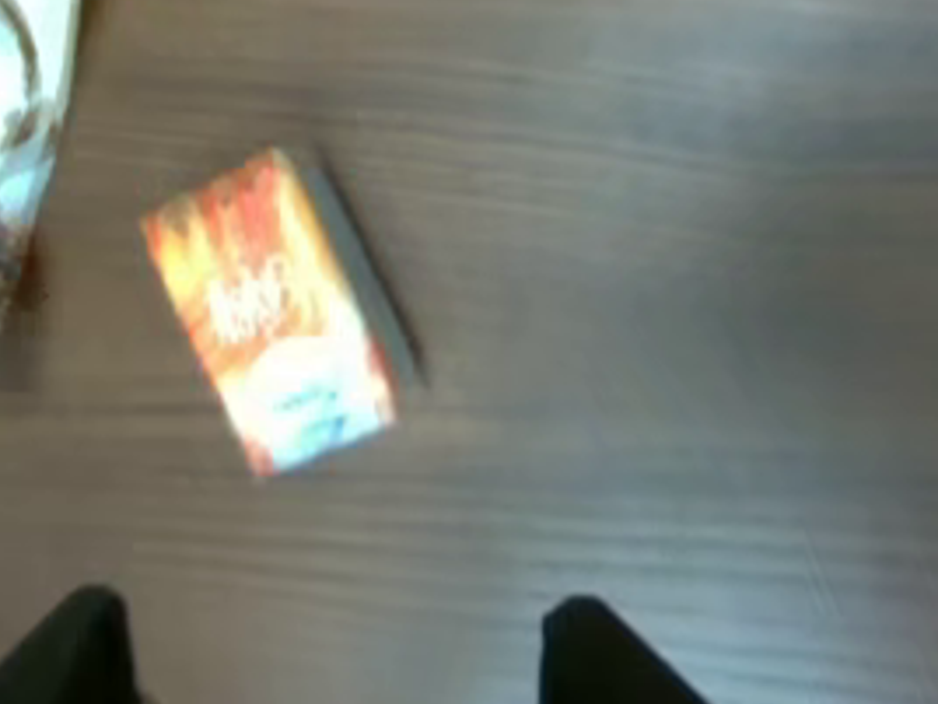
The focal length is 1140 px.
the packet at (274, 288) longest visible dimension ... 3 inches
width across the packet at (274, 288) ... 2 inches
